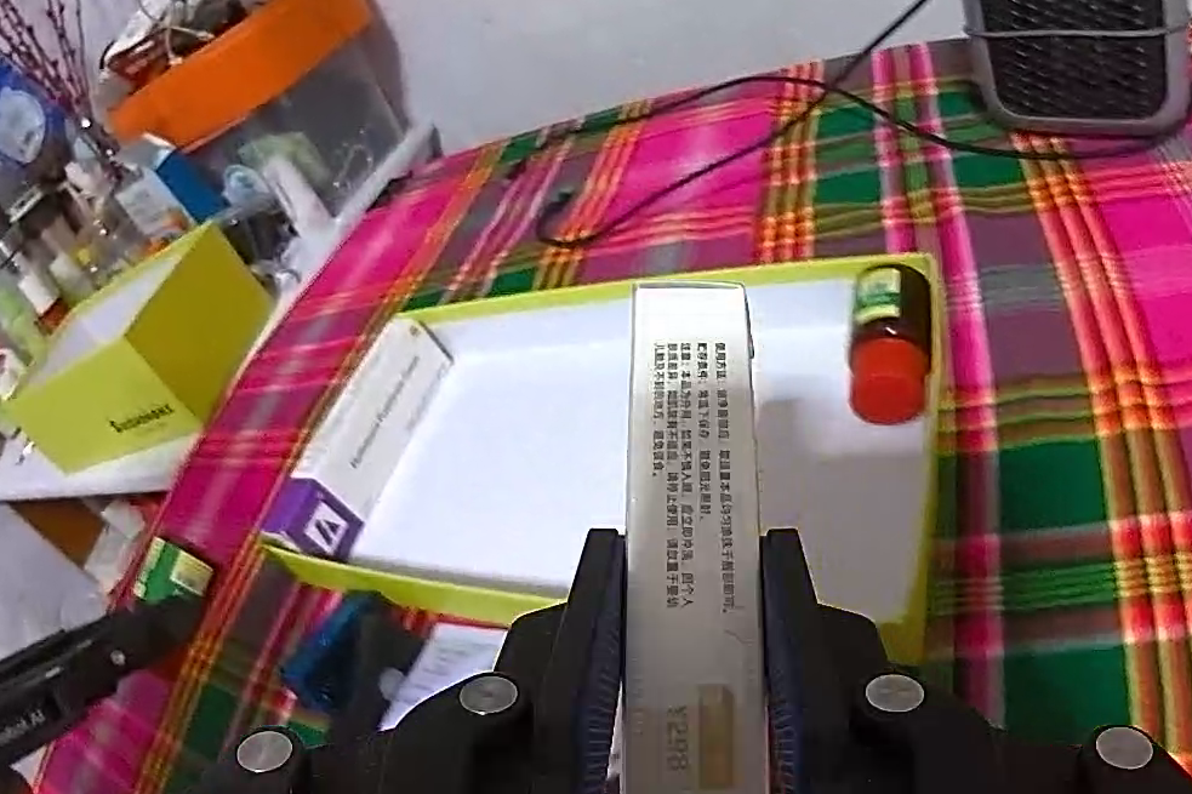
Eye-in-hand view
Suppose the picture is shown in a mirror. Does the small grey heater at (1072,6) then appear on the right?
no

Is it a mistake to try to cover the small grey heater at (1072,6) with a cloth cut exactly to the outline of the small red-capped bottle at (890,346)?
yes

If this photo were rotated 180 degrees, which would then sit nearer the bottom edge, the small grey heater at (1072,6) or the small red-capped bottle at (890,346)?
the small grey heater

If some code reports x(the small grey heater at (1072,6)) < x(the small red-capped bottle at (890,346)) for this photo, which way across the image, right or left, does its x-axis run?
left

If a loop walks image rows from top to bottom, which of the small red-capped bottle at (890,346) or the small grey heater at (1072,6) does it hit first?
the small grey heater

